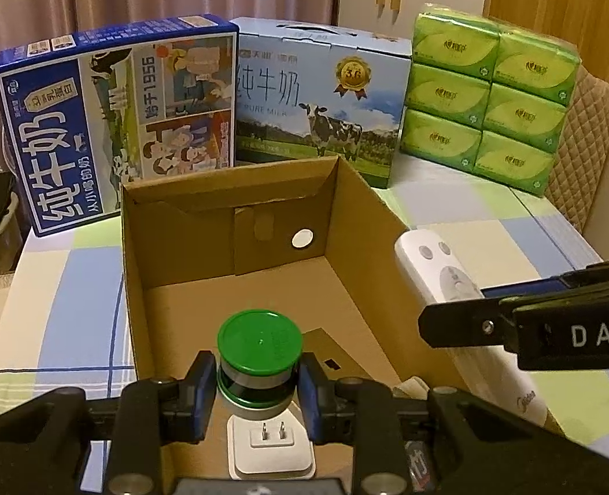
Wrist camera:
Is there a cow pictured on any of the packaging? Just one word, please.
Yes
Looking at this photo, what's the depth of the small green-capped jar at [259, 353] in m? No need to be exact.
I'd say 0.14 meters.
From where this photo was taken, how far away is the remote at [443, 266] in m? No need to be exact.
0.20 meters from the camera.
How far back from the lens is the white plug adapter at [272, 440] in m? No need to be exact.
Maybe 0.29 meters.
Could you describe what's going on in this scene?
A gripper is holding a small jar with a green lid over an open cardboard box on a table with a checked cloth. A white plug adapter is inside the box, and a white remote leans on its right side. Two milk cartons and a stack of green tissue packs stand behind it.
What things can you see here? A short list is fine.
Open cardboard box, green-lidded jar, white plug adapter, remote, two milk cartons, green tissue packs, tablecloth
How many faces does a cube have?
A cube has six faces.
